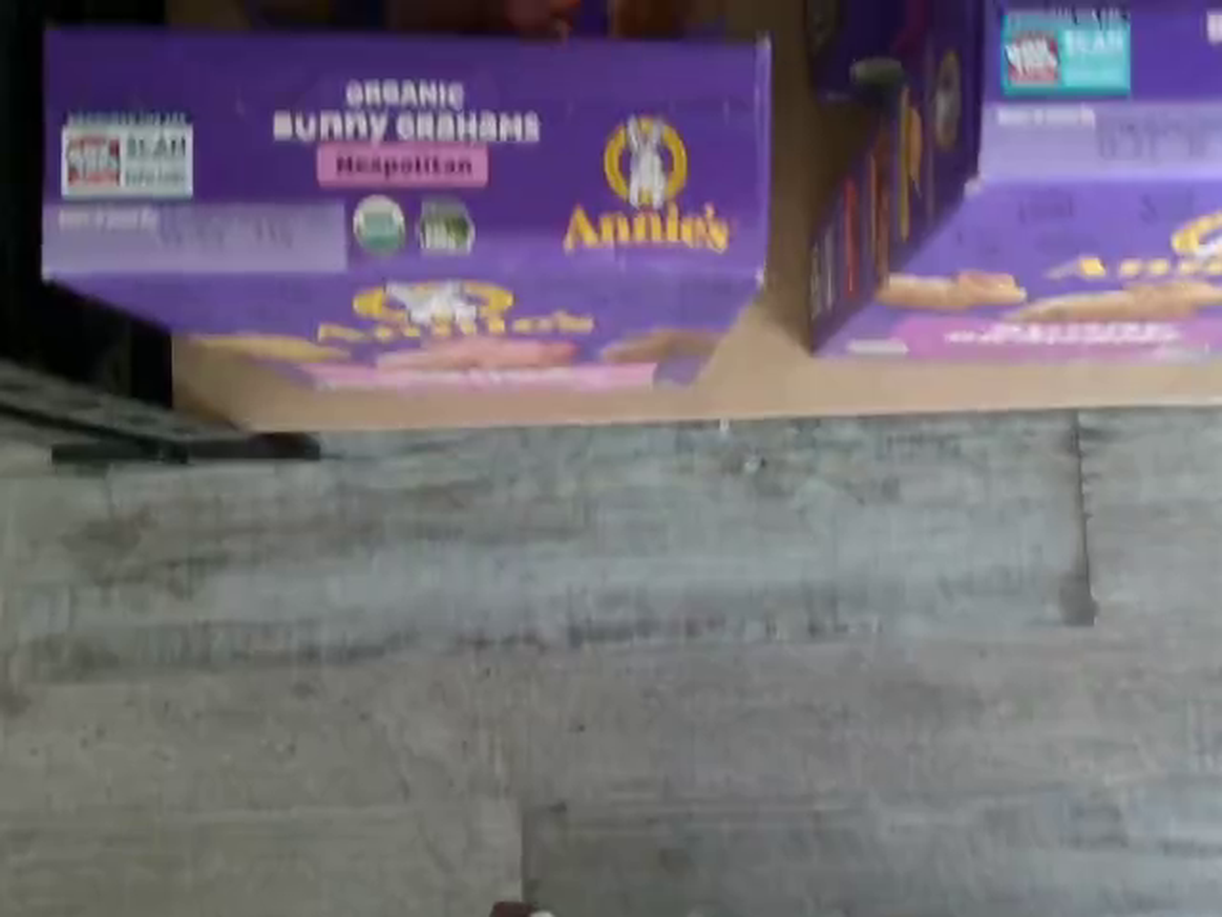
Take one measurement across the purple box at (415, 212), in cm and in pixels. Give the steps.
Real size ≈ 13.5 cm
Edge pixels: (45, 205), (766, 219)
Size in the image = √((766 - 45)² + (219 - 205)²) = 721 px
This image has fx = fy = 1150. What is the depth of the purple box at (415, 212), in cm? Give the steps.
Depth = focal length · real size / size in the image = 1150 · 13.5 / 721 = 21.5 cm
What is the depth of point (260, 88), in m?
0.22
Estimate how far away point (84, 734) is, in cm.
48.1
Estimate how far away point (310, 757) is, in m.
0.48
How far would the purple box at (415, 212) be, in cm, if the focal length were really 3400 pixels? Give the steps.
Depth = focal length · real size / size in the image = 3400 · 13.5 / 721 = 63.7 cm
